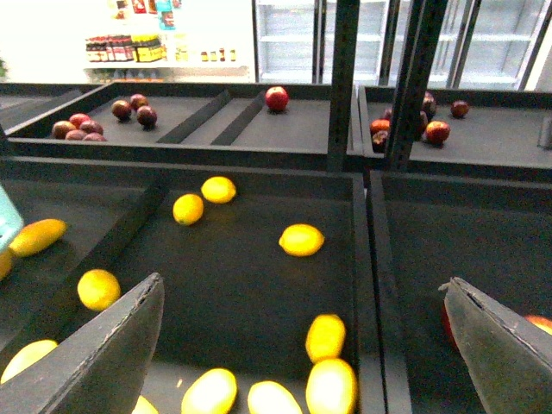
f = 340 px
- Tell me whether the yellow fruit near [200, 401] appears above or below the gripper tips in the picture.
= below
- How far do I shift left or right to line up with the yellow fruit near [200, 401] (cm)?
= left: 10.6
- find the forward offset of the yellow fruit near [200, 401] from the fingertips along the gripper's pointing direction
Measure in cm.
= 18.0
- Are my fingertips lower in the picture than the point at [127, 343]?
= no
